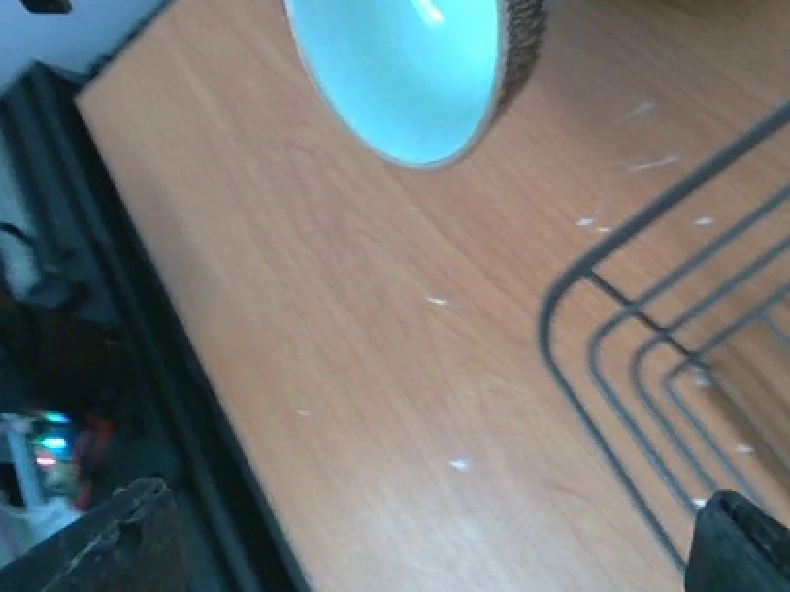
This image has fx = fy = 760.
The Euclidean distance from the gripper fingertips to the black rail located at [177, 356] is 39.1 cm.
